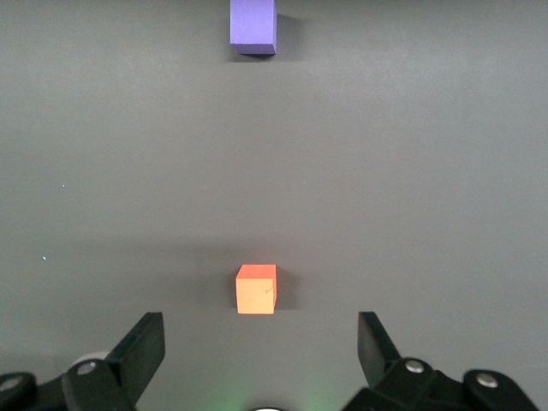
<question>What's the distance to the purple block near (253, 26) from the camera position, in inches? Leave out the unit.</question>
<answer>18.1</answer>
<question>Any idea how far the orange block near (257, 288) is from the purple block near (253, 26), in inches? Leave out the unit.</question>
<answer>15.5</answer>
<question>Compute the depth of the point at (440, 184) in camera coordinates. In inches, please. Leave out the unit.</question>
<answer>21.1</answer>
<question>what is distance of the point at (499, 163) to the camera
In inches, please. Leave out the unit.</question>
<answer>20.6</answer>
<question>What's the 3D distance the point at (42, 161) to the point at (153, 288), in inches? Leave out the unit.</question>
<answer>11.8</answer>
<question>What's the camera depth reading for the point at (42, 161), in inches? Leave out the unit.</question>
<answer>22.7</answer>
<question>Which is the more faraway one, the point at (153, 288) or the point at (347, 23)?</question>
<answer>point at (153, 288)</answer>
